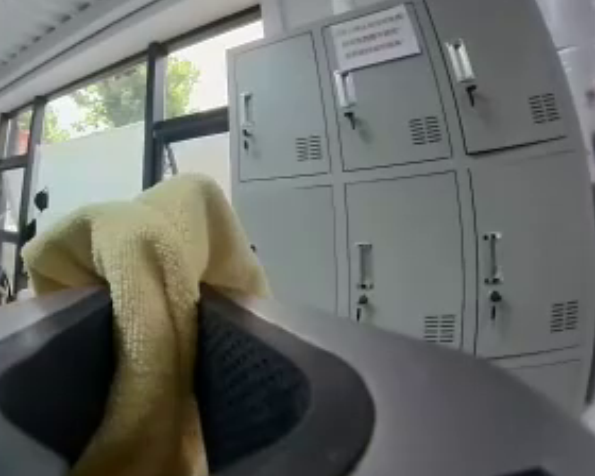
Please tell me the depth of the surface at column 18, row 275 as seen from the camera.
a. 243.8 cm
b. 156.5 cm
a. 243.8 cm
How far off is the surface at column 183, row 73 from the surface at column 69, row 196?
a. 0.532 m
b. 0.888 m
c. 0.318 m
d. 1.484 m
d. 1.484 m
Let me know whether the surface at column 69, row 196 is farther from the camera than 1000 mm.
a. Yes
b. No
a. Yes
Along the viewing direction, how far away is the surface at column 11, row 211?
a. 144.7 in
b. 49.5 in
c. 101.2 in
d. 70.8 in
c. 101.2 in
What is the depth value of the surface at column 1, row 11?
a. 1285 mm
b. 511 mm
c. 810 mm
a. 1285 mm
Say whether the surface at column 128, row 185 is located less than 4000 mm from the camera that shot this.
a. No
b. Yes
b. Yes
